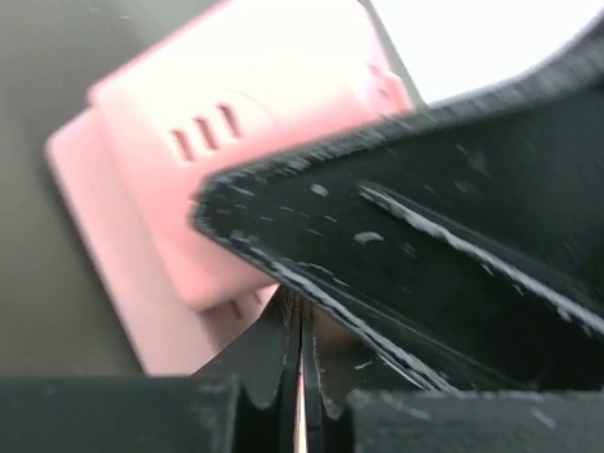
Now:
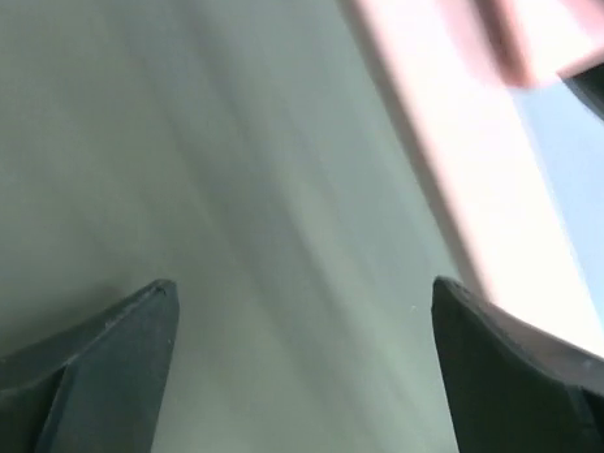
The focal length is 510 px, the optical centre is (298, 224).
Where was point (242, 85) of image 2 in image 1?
hidden
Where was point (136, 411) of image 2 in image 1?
on the gripper
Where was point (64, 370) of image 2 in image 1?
on the gripper
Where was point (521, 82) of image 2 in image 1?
moved
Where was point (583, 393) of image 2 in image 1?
on the gripper
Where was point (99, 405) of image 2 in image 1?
on the gripper
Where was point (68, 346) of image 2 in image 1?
on the gripper
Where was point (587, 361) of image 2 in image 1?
on the gripper
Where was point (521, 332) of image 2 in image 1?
on the gripper
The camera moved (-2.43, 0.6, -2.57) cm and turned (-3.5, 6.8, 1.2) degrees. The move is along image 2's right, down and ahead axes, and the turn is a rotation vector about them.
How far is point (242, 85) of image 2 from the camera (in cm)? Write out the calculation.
Same point in image 1: hidden, so can't triangulate
Depth by eye ≈ 22.9 cm
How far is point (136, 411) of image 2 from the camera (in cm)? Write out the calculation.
Same point in image 1: it moves with the camera, so can't triangulate
Depth by eye ≈ 11.5 cm
